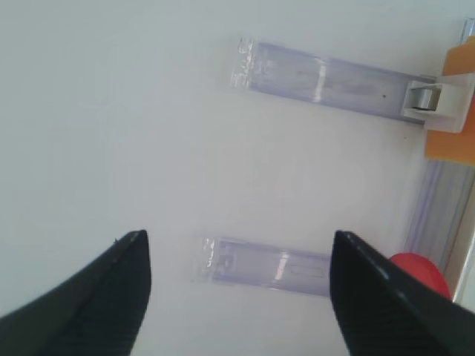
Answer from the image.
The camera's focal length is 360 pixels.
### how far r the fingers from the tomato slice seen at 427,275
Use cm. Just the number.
17.5

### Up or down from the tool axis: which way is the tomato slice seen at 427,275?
down

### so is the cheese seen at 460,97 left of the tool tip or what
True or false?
False.

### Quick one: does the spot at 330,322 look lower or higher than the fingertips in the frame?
Lower.

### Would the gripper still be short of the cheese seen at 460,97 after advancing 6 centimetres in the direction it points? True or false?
True.

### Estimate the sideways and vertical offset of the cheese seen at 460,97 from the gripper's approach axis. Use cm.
right 14.3, up 2.3

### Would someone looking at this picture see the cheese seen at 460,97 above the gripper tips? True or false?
True.

